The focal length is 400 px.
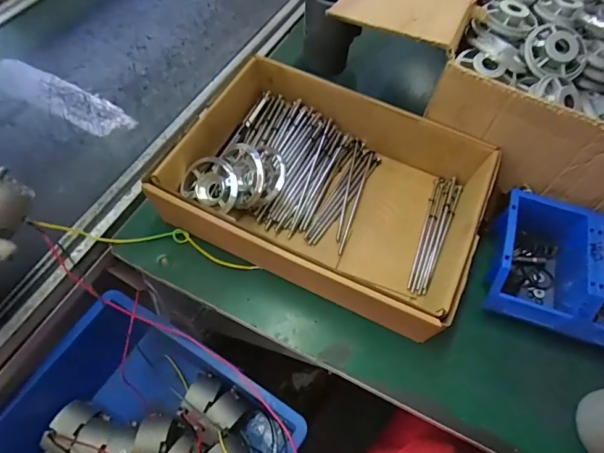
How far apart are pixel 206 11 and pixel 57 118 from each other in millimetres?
343

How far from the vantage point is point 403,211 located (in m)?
0.555

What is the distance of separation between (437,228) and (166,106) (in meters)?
0.467

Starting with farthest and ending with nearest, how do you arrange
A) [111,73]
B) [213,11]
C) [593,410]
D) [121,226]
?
[213,11]
[111,73]
[121,226]
[593,410]

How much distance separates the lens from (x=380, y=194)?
567mm

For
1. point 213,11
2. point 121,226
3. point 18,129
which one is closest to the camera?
point 121,226

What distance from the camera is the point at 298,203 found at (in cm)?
53.6

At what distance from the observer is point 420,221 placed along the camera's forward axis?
54.5cm

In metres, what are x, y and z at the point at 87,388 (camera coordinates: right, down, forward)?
(-0.345, 0.261, 0.662)

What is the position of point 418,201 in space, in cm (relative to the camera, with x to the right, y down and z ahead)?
(16.8, -3.6, 56.7)

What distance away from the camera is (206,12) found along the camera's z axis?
77.6 centimetres

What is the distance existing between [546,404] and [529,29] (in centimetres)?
48.6

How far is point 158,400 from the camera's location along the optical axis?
0.674 m

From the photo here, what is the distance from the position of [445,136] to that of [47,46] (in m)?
0.693

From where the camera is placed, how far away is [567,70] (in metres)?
0.493

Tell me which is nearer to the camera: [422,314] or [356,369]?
[422,314]

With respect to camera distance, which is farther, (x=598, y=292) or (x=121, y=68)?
(x=121, y=68)

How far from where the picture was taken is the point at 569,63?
0.488 m

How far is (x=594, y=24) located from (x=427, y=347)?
47.0 centimetres

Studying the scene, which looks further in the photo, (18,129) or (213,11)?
(213,11)

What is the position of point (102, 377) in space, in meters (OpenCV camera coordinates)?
(-0.330, 0.251, 0.680)

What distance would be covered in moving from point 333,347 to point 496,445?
0.676 ft

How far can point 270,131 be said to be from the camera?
1.899ft
